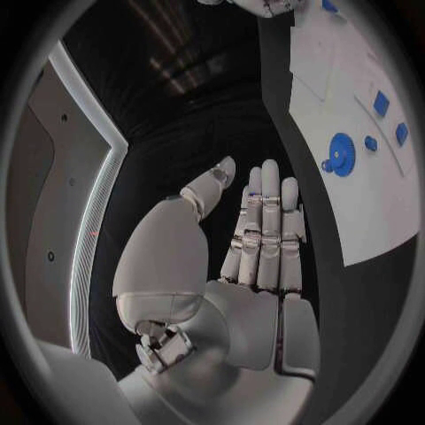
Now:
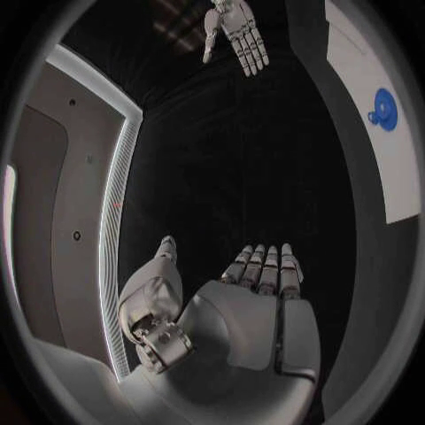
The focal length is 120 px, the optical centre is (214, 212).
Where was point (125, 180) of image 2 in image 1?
[103, 211]
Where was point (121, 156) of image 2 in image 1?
[102, 185]
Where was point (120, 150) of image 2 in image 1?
[102, 179]
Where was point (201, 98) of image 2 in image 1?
[182, 142]
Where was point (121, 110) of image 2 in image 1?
[108, 139]
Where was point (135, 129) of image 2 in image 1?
[119, 161]
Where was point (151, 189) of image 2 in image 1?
[128, 225]
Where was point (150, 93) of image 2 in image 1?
[136, 128]
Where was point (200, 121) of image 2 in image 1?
[179, 165]
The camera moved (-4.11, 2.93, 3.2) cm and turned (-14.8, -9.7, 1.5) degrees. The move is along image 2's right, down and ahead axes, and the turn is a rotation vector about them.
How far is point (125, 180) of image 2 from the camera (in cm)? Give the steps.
Same point in image 1: (103, 211)
Lens distortion: too large to triangulate
Depth ≈ 125.0 cm
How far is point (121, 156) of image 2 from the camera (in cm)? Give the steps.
Same point in image 1: (102, 185)
Lens distortion: too large to triangulate
Depth ≈ 115.7 cm
